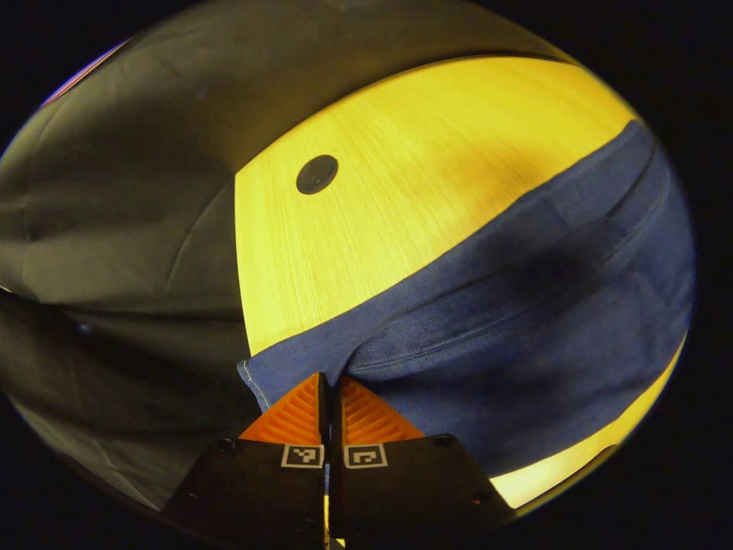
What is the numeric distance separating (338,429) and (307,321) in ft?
0.323

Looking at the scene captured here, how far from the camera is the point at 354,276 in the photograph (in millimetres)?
161

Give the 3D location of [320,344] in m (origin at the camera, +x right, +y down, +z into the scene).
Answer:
(-0.030, 0.052, 0.154)

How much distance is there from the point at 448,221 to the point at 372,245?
0.053m

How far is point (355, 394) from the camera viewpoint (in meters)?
0.114

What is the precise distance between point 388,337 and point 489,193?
0.382 feet

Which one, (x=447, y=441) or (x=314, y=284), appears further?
(x=314, y=284)

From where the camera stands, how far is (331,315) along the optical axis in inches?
6.33

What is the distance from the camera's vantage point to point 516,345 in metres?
0.109

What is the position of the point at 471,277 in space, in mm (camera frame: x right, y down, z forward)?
(58, 1, 125)

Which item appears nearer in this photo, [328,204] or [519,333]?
[519,333]

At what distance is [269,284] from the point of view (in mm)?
193

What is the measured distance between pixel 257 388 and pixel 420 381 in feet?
0.433

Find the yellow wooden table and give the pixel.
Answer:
(415, 153)

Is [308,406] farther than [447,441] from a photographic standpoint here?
Yes

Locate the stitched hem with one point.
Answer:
(246, 376)

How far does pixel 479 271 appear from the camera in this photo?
12.4 cm

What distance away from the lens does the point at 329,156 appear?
0.650ft

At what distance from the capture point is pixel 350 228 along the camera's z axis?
17.1 centimetres
